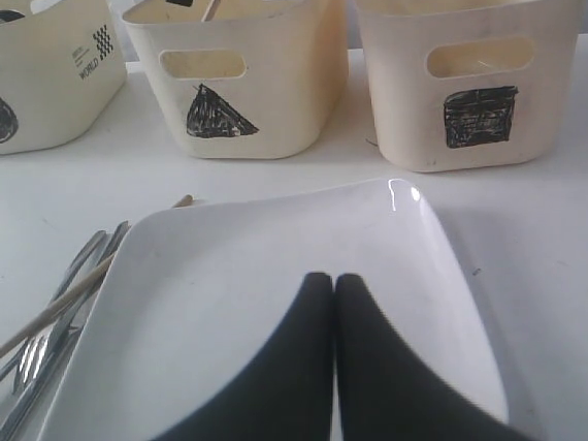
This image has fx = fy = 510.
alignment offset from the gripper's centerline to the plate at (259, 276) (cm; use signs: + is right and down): -4.5, 10.7
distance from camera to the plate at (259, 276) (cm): 33.3
